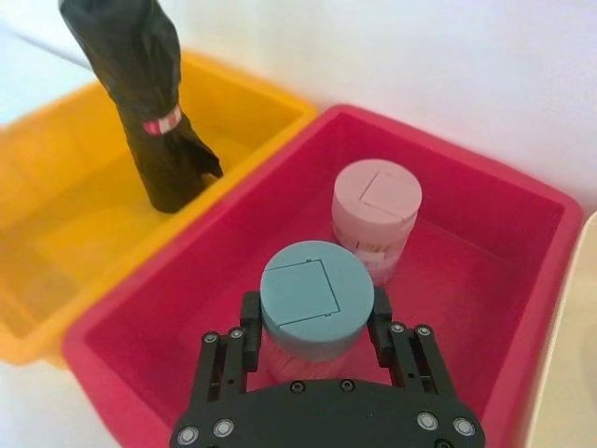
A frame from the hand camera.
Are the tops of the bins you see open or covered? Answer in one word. Open
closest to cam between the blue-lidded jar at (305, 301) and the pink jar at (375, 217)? The blue-lidded jar.
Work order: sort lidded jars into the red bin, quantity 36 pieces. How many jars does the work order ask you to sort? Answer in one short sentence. The work order asks for 36 pieces.
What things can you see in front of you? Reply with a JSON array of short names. ["jar with a blue-grey lid", "jar with a pink lid", "red bin", "yellow bin", "black wrapped object with a red and white band", "part of a cream-coloured container", "black gripper"]
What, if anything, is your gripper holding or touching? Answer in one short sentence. My gripper is holding a jar with a blue-grey lid.
